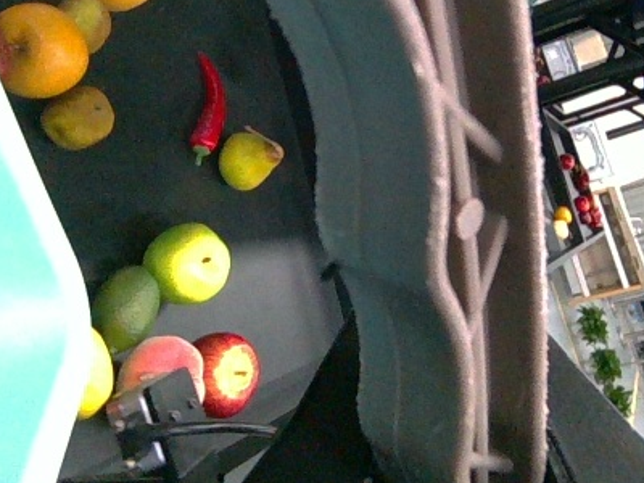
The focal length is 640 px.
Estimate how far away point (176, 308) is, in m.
0.661
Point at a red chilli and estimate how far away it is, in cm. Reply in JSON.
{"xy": [208, 107], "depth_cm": 79.9}
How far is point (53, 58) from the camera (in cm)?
54.0
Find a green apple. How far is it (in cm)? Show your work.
Position in the image: (187, 260)
Edge pixels: (168, 228), (211, 298)
Size in the image = sqrt((211 - 168)^2 + (298 - 228)^2) = 82 px
Actual size: about 8.1 cm
Distance = focal length * actual size / size in the image = 640 * 8.1 / 82 = 63.2 cm
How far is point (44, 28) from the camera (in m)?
0.537
